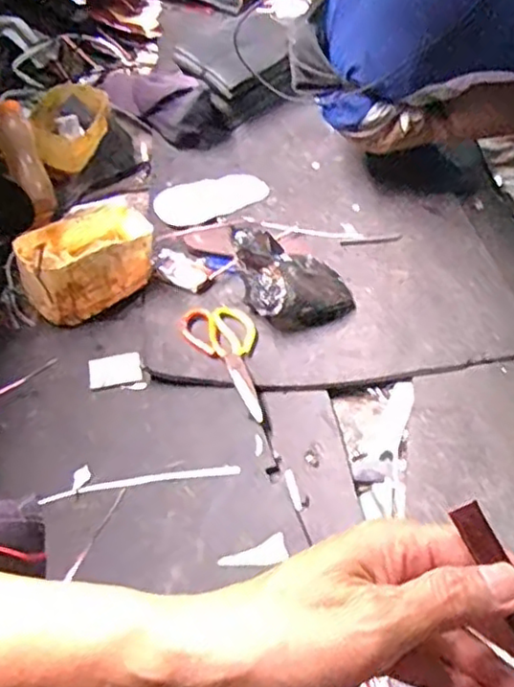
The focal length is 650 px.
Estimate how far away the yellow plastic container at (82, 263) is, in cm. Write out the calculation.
Opposite edges: (21, 286), (153, 230)
Physical size ≈ 22.2 cm
Apparent size = sqrt((153 - 21)^2 + (286 - 230)^2) = 143 px
Depth = focal length * physical size / apparent size = 650 * 22.2 / 143 = 100.9 cm
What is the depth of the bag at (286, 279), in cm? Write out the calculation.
Opposite edges: (232, 240), (355, 308)
Physical size ≈ 22.7 cm
Apparent size = sqrt((355 - 232)^2 + (308 - 240)^2) = 141 px
Depth = focal length * physical size / apparent size = 650 * 22.7 / 141 = 104.6 cm
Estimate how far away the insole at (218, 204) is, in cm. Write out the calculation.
Opposite edges: (154, 212), (268, 188)
Physical size ≈ 22.6 cm
Apparent size = sqrt((268 - 154)^2 + (212 - 188)^2) = 116 px
Depth = focal length * physical size / apparent size = 650 * 22.6 / 116 = 126.6 cm
